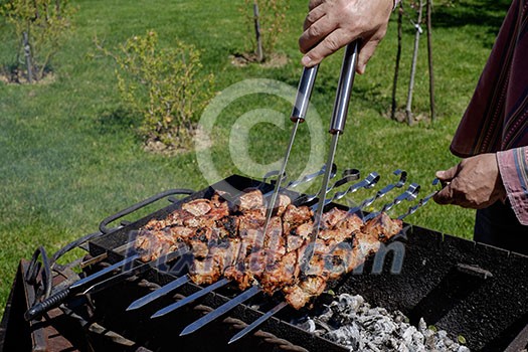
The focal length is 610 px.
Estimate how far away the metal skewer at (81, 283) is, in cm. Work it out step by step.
Edge pixels: (26, 318), (135, 255)
Real span ≈ 41.9 cm
Span in pixels = √((135 - 26)² + (318 - 255)²) = 126 px
Distance from the camera = focal length × real span / span in pixels = 610 × 41.9 / 126 = 202.8 cm
